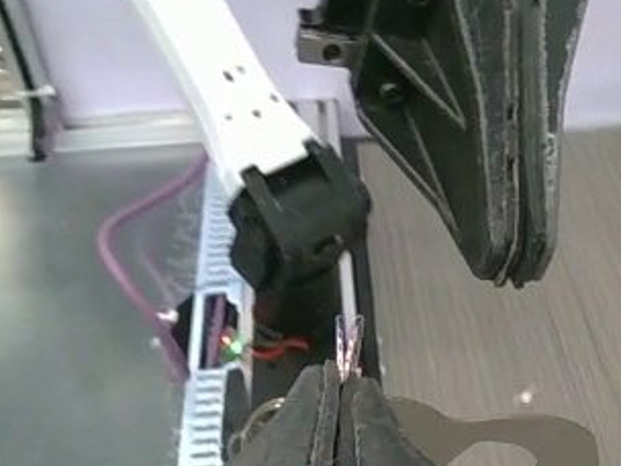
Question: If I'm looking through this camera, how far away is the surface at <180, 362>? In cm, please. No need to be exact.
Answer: 59 centimetres, roughly.

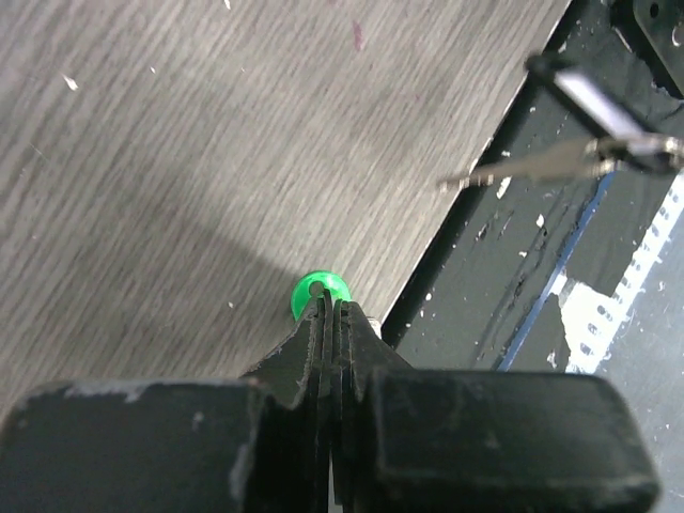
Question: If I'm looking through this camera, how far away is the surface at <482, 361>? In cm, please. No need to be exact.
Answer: 19 centimetres, roughly.

